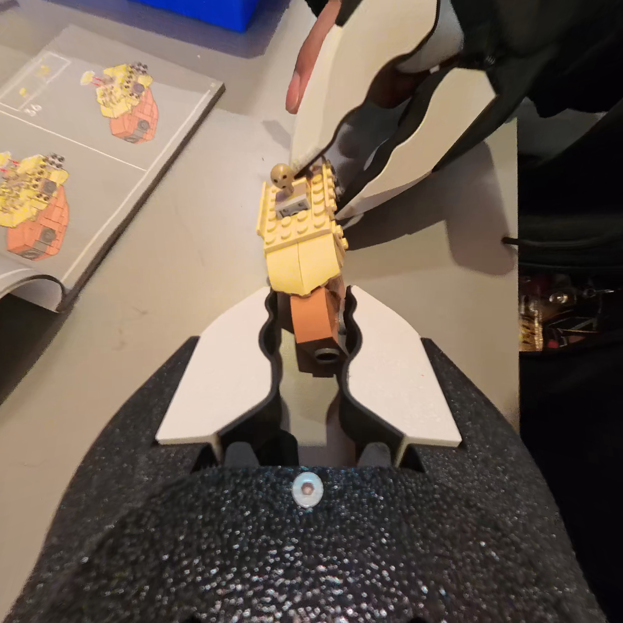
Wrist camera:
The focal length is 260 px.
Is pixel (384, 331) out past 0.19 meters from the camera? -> no
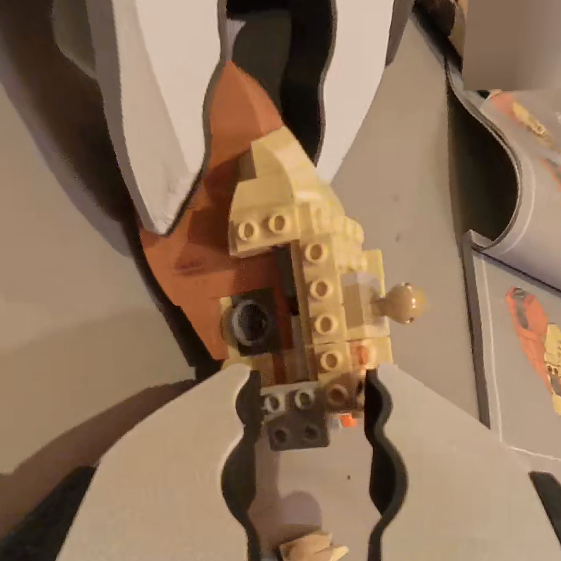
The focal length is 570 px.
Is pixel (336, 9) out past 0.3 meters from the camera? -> no
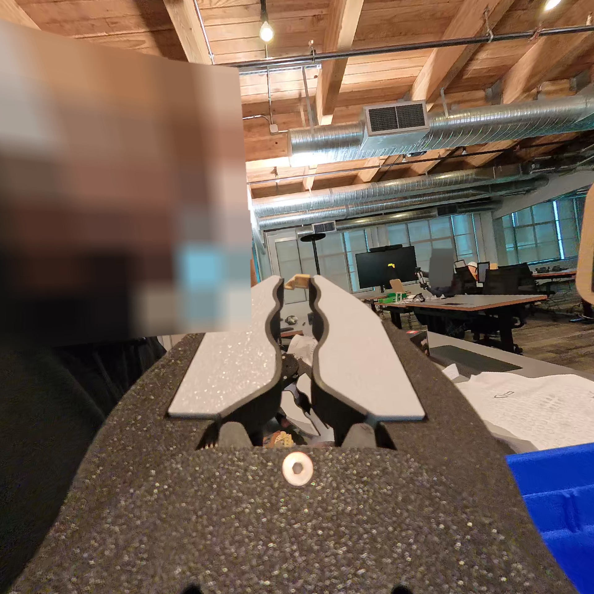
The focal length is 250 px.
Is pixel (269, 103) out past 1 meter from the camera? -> yes
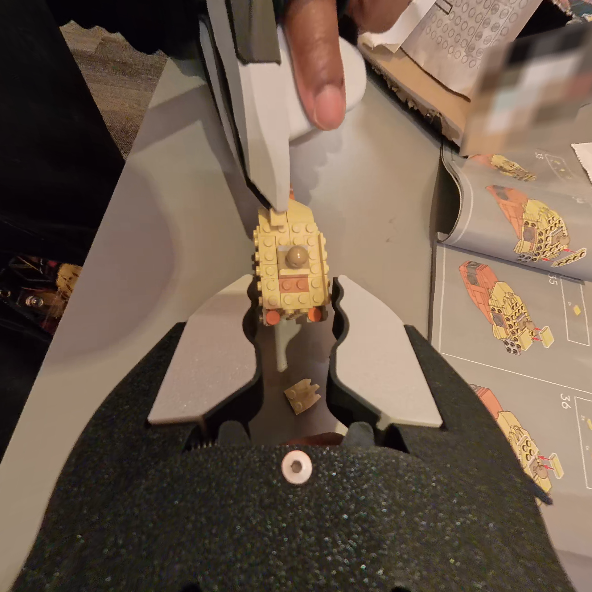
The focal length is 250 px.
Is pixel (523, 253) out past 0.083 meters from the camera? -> yes
